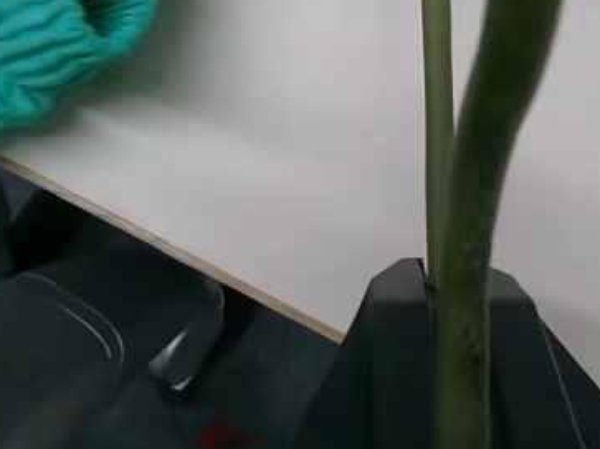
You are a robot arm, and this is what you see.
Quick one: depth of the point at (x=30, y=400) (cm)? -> ~31.1 centimeters
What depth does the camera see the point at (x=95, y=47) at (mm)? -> ~129 millimeters
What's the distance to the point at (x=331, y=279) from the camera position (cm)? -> ~15.2 centimeters
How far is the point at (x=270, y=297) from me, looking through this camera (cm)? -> ~15.3 centimeters
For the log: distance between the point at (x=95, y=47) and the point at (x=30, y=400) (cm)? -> ~23.1 centimeters
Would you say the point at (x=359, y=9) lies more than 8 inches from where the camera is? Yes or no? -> No
